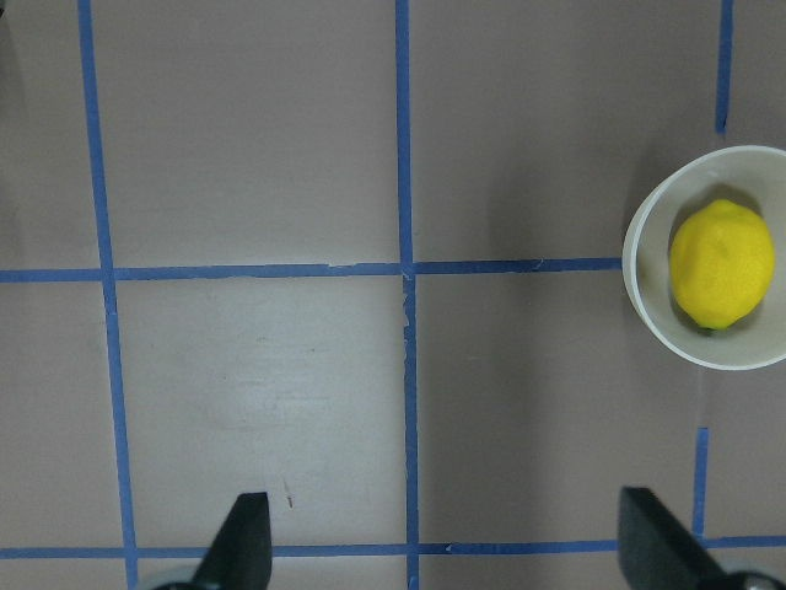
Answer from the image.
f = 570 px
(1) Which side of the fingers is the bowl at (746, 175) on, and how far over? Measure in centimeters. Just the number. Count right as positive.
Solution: +24.1
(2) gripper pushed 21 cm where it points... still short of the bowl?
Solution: yes
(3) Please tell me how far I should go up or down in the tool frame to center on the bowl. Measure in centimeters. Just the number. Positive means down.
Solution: -11.7
